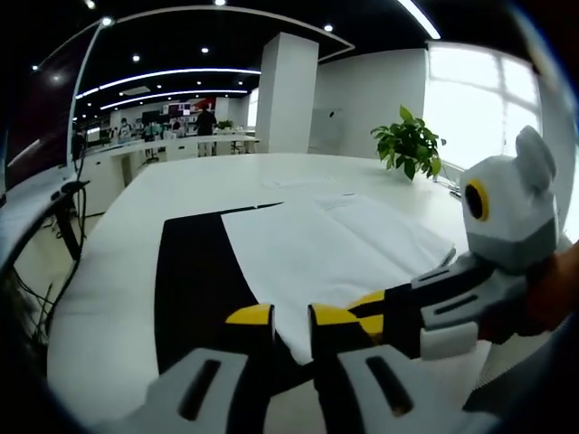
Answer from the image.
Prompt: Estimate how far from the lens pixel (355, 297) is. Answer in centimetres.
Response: 18.4 cm

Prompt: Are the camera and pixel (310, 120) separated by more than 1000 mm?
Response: yes

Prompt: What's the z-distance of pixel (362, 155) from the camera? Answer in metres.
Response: 2.795 m

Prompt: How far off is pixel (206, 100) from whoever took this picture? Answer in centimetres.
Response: 527.2 cm

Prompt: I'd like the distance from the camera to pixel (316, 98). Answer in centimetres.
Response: 349.2 cm

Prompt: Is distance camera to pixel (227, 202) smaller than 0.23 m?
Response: no

